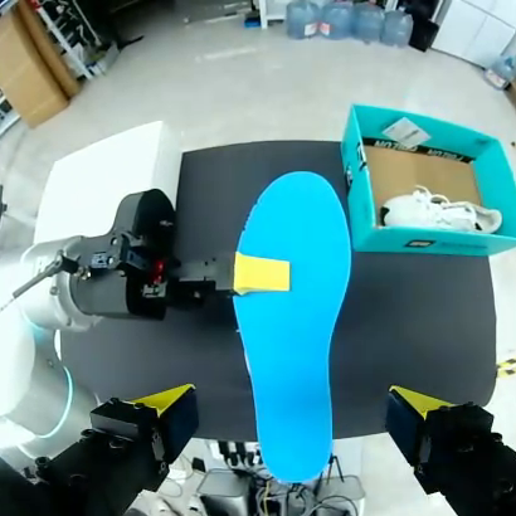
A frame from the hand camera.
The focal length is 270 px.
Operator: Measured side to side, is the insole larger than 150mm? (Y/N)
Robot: N.
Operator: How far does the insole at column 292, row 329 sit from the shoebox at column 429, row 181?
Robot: 605mm.
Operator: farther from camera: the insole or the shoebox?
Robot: The shoebox.
